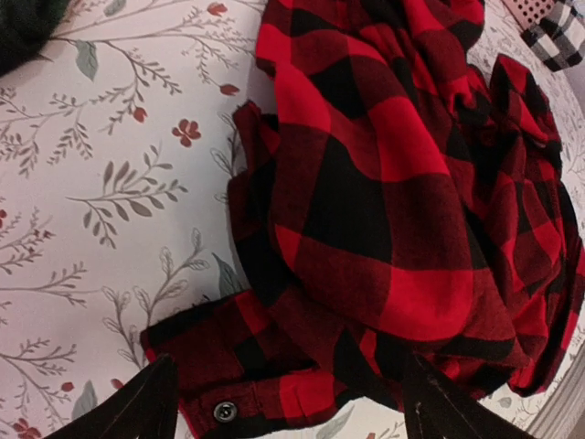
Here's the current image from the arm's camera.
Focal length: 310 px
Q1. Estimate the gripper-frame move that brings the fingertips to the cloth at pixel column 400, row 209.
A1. Right by 4.6 cm / up by 3.5 cm / forward by 5.1 cm.

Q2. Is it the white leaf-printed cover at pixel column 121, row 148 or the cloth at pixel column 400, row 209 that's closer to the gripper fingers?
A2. The cloth.

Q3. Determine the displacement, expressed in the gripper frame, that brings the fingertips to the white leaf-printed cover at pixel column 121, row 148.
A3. Left by 9.5 cm / up by 5.4 cm / forward by 9.4 cm.

